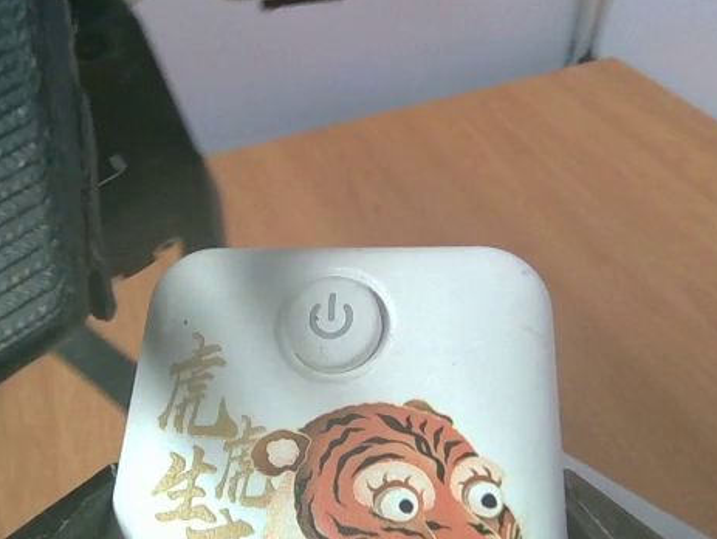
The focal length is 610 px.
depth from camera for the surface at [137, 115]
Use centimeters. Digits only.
14.0
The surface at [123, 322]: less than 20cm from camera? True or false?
false
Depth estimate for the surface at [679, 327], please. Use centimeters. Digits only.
43.0
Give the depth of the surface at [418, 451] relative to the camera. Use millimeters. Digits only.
73
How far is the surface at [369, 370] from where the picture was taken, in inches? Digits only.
3.1
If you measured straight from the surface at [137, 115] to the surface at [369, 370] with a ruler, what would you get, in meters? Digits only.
0.095
